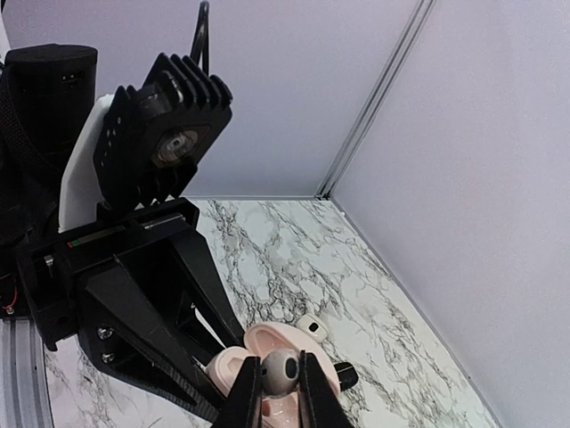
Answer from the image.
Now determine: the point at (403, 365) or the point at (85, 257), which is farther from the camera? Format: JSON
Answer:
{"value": "point at (403, 365)"}
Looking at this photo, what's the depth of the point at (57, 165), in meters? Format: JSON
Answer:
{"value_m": 0.140}
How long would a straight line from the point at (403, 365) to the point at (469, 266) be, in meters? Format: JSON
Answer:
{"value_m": 0.254}
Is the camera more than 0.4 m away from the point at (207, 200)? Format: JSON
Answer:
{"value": true}
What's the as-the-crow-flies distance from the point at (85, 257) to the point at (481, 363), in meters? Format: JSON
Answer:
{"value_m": 0.732}
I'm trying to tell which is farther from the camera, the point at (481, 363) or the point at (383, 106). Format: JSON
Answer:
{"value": "point at (383, 106)"}
